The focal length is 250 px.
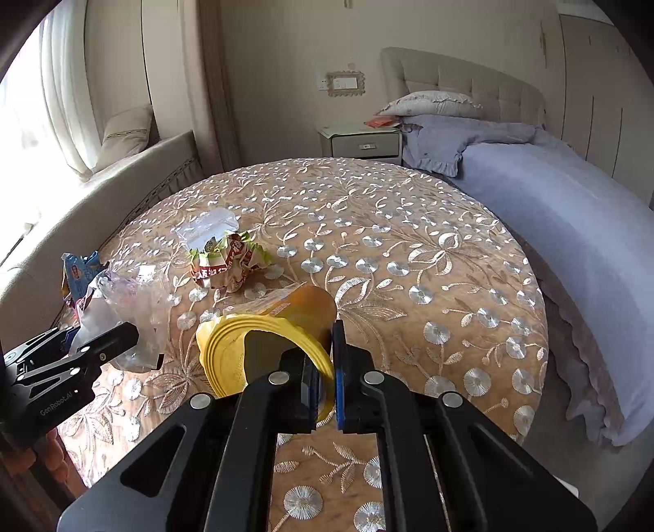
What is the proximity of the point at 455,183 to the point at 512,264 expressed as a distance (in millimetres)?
936

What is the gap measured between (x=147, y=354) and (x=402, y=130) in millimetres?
1685

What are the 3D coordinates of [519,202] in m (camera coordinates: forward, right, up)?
(0.671, 0.679, 0.233)

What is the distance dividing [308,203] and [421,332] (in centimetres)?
28.2

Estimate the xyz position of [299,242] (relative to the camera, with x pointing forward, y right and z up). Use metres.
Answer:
(0.317, -0.034, 0.033)

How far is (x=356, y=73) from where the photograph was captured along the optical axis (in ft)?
4.478

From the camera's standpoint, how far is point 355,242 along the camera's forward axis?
30.4 centimetres

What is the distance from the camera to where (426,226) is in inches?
12.73

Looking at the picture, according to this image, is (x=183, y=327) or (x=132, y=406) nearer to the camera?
(x=132, y=406)

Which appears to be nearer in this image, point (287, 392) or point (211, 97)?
point (287, 392)

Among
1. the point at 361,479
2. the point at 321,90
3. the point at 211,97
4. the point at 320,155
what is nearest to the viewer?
the point at 361,479

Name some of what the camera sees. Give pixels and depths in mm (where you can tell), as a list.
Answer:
- nightstand (363, 143): 1399 mm
- beige sofa (102, 197)
- yellow-orange cup-shaped packet (281, 322): 81 mm

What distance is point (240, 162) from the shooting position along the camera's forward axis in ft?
4.885

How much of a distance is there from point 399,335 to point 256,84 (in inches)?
69.79

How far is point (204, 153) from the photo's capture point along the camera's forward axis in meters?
1.036

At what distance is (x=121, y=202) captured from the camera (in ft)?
1.652

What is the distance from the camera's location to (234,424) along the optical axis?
0.055 metres

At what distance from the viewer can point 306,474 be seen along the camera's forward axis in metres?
0.121
